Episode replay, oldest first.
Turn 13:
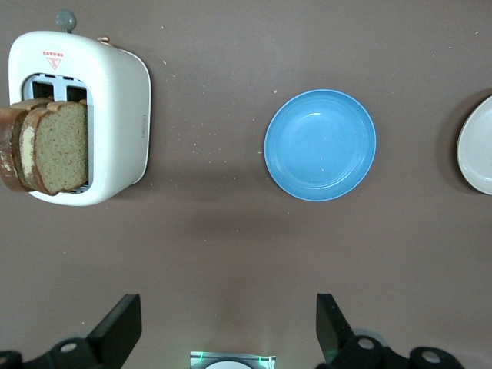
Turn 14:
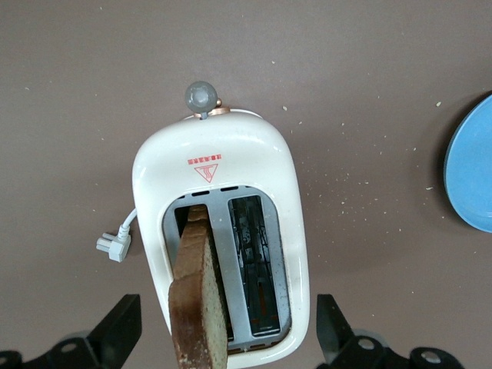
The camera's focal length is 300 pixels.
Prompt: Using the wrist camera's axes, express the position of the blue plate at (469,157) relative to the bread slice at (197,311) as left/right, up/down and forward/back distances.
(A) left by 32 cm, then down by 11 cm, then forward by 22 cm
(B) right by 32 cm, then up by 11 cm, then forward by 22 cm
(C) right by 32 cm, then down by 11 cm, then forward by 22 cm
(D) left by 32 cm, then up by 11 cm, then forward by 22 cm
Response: B

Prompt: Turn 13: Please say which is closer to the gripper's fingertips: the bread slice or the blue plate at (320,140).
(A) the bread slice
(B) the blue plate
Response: A

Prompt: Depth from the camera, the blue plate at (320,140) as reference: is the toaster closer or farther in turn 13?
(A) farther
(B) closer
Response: B

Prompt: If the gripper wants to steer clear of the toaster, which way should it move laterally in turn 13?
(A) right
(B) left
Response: A

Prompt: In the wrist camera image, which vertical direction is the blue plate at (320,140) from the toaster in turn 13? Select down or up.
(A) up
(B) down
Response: B

